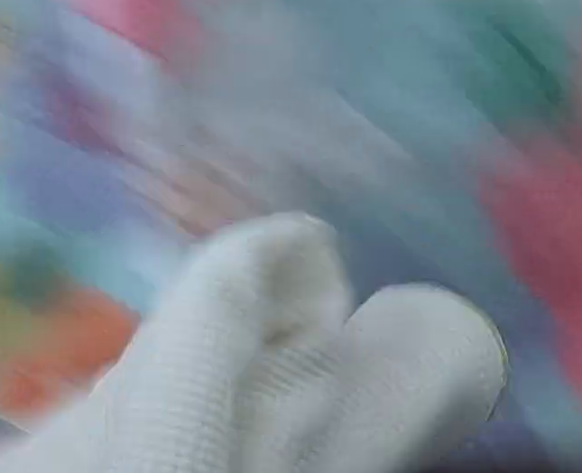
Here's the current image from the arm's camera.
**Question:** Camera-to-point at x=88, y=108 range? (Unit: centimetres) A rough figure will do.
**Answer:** 39 cm

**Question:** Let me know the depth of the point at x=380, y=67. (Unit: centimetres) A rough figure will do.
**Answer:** 23 cm

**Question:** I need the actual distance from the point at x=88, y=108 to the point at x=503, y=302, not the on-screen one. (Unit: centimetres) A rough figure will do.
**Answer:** 26 cm

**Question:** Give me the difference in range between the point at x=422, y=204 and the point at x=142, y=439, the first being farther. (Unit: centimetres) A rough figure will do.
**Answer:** 16 cm

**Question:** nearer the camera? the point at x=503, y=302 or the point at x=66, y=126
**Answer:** the point at x=503, y=302

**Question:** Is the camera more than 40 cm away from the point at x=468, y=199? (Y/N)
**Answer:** N

